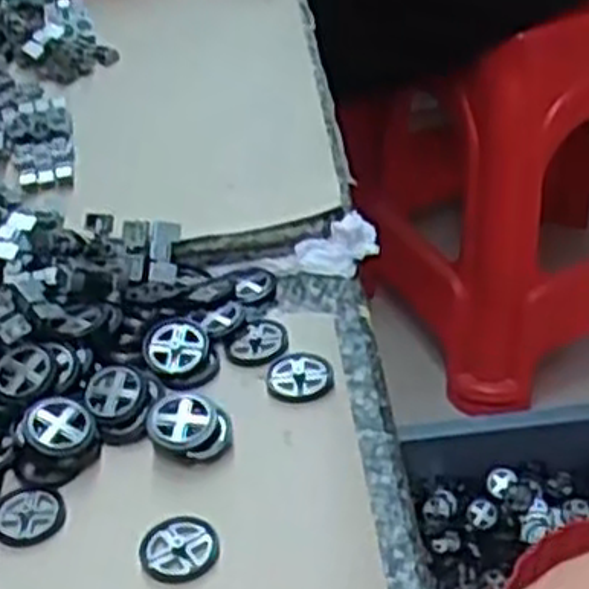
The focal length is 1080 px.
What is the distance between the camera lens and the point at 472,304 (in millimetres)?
1403

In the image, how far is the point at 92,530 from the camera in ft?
1.285

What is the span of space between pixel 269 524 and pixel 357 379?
0.086 metres

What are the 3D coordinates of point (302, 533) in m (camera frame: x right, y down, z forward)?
(0.003, 0.086, 0.382)

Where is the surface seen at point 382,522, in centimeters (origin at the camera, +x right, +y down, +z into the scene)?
(3.2, 8.2, 38.5)

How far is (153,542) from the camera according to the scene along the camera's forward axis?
38.1cm

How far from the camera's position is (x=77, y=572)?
0.377 meters

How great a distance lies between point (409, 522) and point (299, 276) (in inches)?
6.30

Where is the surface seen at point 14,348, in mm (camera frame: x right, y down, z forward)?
(-114, 22, 439)

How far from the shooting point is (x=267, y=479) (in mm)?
403

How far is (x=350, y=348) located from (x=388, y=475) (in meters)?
0.080

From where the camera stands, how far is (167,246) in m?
0.490

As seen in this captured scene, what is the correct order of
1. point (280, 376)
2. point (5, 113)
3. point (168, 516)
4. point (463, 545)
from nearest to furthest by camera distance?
point (168, 516) → point (280, 376) → point (5, 113) → point (463, 545)

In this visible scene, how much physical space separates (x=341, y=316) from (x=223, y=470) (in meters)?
0.107

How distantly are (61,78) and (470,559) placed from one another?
503 millimetres

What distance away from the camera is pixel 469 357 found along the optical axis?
1.478 meters

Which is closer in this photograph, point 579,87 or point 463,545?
point 463,545

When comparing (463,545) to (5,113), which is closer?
(5,113)

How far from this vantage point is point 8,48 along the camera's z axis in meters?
0.678

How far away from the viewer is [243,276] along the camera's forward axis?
1.655ft

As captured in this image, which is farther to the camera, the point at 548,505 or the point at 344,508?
the point at 548,505

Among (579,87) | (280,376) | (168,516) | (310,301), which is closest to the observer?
(168,516)

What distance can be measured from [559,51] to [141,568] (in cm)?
92.0
